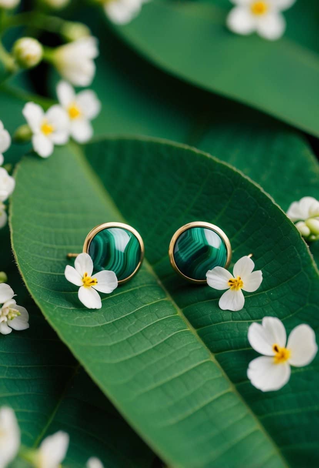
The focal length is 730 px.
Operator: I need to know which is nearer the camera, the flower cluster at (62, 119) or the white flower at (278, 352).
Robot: the white flower
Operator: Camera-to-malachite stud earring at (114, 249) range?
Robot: about 12.2 cm
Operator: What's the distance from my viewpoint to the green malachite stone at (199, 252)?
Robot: about 12.3 cm
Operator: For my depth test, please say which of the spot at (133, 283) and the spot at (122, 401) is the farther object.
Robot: the spot at (133, 283)
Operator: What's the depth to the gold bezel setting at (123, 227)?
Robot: about 12.3 cm
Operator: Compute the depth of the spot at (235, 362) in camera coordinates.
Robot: about 11.1 cm
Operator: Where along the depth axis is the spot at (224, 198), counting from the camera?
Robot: about 12.9 cm
